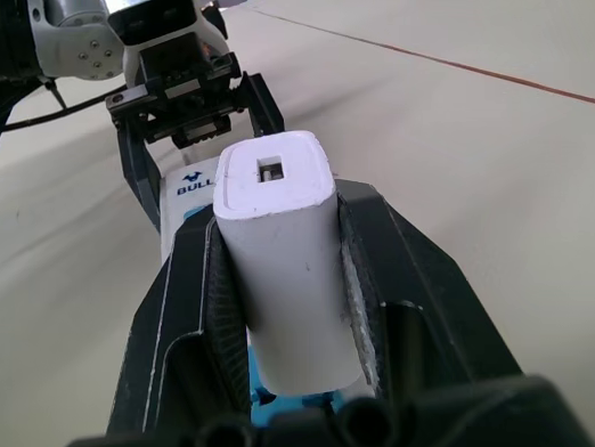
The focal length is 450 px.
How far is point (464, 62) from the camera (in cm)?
31.8
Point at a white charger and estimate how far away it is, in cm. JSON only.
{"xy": [286, 258], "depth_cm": 8.0}
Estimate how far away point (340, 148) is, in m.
0.259
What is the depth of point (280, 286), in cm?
8.2
